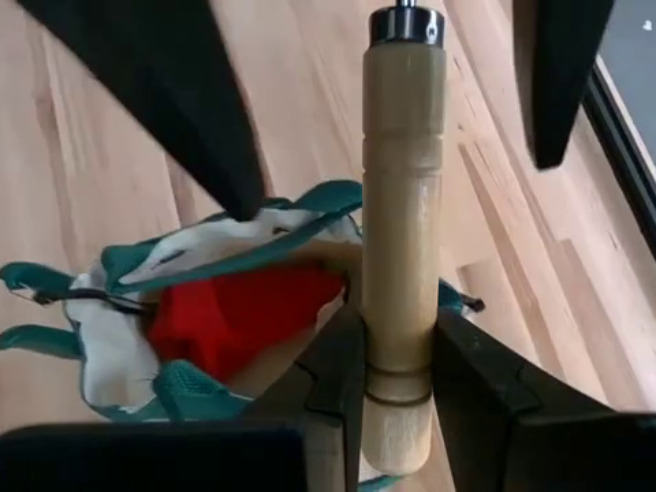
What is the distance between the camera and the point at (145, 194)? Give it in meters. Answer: 0.409
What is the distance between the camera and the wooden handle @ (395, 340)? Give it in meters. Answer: 0.094
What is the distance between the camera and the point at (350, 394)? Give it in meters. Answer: 0.067
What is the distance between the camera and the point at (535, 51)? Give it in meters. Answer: 0.060
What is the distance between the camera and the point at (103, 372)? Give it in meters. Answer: 0.247
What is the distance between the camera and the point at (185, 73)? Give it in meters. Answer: 0.077
